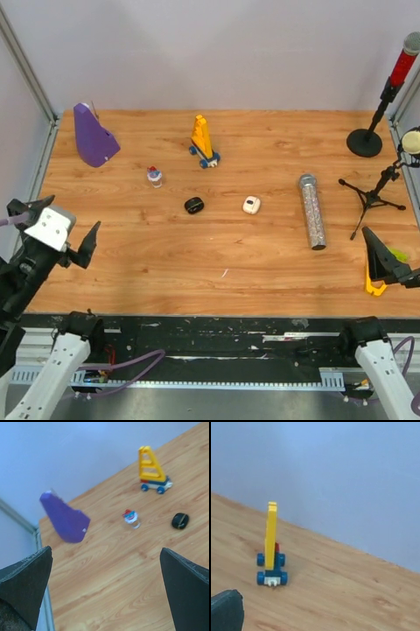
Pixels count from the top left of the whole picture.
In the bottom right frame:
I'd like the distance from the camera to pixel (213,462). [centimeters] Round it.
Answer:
106 centimeters
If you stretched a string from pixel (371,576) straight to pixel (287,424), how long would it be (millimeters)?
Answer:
404 millimeters
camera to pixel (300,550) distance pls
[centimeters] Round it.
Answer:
93 centimeters
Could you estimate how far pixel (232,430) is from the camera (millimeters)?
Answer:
987 millimeters
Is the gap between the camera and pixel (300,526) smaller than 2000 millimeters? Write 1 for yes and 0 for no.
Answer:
1
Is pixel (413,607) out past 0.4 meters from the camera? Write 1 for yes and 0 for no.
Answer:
1
